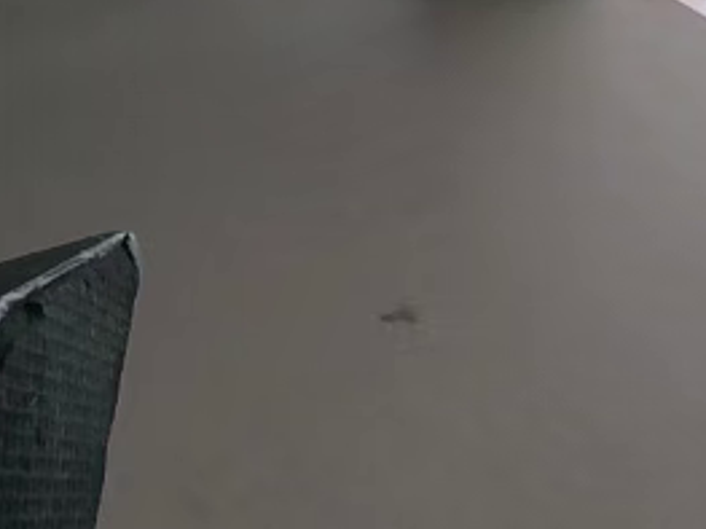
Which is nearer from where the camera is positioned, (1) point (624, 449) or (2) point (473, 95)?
(1) point (624, 449)

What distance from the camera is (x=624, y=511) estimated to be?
217 mm

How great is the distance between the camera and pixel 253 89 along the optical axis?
1.056 ft

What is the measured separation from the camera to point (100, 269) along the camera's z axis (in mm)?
94

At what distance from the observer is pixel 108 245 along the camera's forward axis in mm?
97

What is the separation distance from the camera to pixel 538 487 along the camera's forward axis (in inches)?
8.71

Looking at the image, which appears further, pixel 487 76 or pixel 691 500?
pixel 487 76

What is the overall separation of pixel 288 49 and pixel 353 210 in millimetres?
80

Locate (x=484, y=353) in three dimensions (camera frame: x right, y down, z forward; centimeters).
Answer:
(3.0, 2.0, 24.7)

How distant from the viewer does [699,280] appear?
261 mm

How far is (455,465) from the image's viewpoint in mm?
225

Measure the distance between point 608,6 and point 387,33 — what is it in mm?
79

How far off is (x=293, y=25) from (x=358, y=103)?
4.8 centimetres

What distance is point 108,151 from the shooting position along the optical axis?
0.299 meters

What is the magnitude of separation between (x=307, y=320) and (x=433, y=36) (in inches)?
5.08

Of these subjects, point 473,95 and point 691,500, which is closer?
point 691,500

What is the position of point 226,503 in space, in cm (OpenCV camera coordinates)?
(-2.4, 4.7, 21.9)

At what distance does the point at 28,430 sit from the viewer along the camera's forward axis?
8.2 centimetres

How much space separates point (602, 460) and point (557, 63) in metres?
0.151

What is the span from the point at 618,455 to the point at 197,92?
167mm

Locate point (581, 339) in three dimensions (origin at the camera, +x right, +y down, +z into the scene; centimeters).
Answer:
(5.3, 1.7, 24.8)
